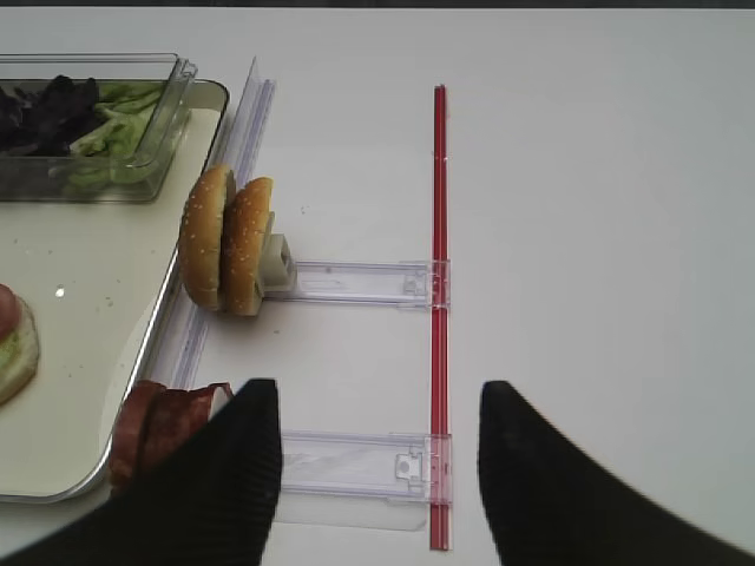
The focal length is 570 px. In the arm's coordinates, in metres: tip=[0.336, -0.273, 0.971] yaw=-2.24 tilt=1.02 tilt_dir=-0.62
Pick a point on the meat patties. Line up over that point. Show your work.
Meat patties: pixel (166, 428)
Going straight down, the gripper lands: below the picture
Gap right in the picture ≈ -0.120 m
Gap up in the picture ≈ 0.065 m
Picture right, in the arm's axes = (cos(yaw), sin(yaw)) = (cos(-2.24), sin(-2.24)) = (-0.620, -0.784)
Picture up, in the arm's axes = (-sin(yaw), cos(yaw)) = (0.784, -0.620)
Move = gap right × picture right + gap up × picture up = -0.120 × (-0.620, -0.784) + 0.065 × (0.784, -0.620) = (0.125, 0.054) m
Target = tip + move = (0.336, -0.273) + (0.125, 0.054) = (0.461, -0.219) m
Length of the move = √(0.125² + 0.054²) = 0.136 m
Lined up already (within 0.02 m)? 0.136 ≥ 0.02, so no
